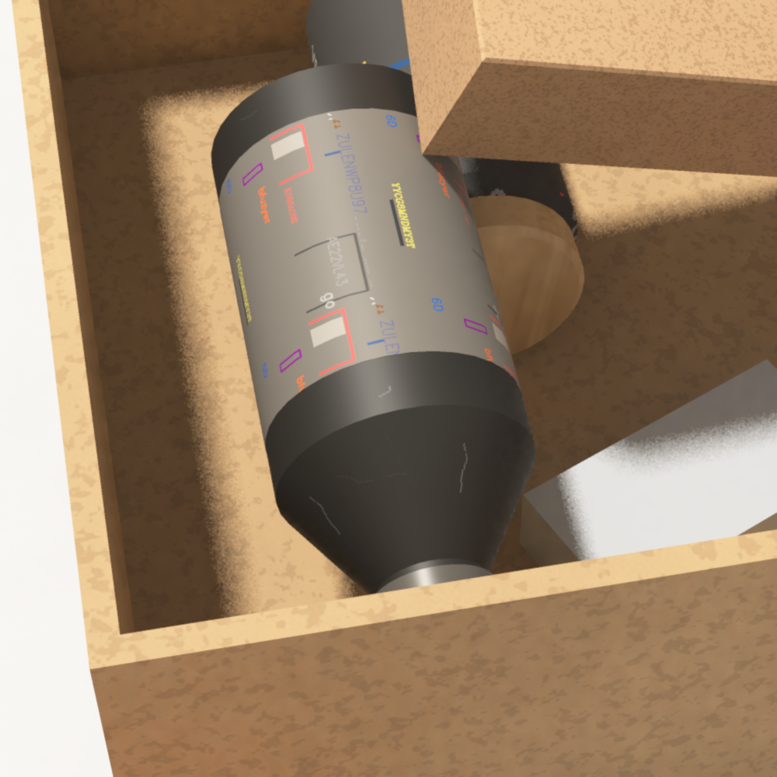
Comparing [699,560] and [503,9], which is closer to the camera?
[699,560]

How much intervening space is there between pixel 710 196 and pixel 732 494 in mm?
130

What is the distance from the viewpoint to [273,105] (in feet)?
1.750

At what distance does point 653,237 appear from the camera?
64.9cm

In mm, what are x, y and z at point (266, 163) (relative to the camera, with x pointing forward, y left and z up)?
(527, 30, 55)

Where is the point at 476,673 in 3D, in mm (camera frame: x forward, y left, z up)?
(450, -18, -60)

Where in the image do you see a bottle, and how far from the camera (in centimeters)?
(371,329), 49.3 centimeters

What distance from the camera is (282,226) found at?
0.516m

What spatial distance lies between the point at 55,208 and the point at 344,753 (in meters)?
0.142

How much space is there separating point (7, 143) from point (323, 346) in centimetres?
22.2

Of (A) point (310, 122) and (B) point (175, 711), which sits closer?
(B) point (175, 711)

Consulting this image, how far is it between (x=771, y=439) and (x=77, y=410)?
204mm

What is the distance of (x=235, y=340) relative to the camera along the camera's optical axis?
62.4 centimetres

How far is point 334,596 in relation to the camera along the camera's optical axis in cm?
56.9

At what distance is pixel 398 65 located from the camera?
1.999 feet

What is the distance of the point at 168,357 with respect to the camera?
2.035 feet

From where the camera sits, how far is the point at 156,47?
0.689m

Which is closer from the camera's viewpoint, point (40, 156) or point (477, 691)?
point (477, 691)
